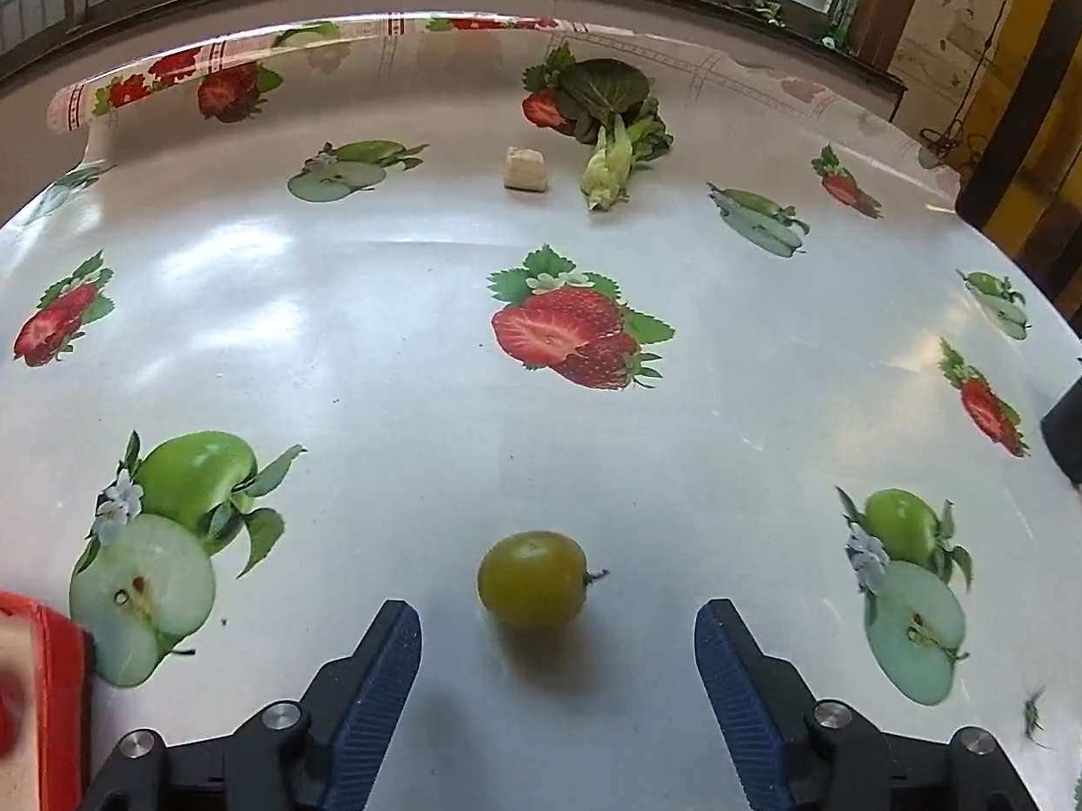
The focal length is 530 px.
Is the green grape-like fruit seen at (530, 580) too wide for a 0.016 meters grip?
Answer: Yes
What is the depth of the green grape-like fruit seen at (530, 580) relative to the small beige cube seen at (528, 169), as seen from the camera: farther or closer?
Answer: closer
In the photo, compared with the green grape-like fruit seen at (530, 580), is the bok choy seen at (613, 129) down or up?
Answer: up
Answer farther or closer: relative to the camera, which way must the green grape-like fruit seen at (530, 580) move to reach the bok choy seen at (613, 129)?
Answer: farther
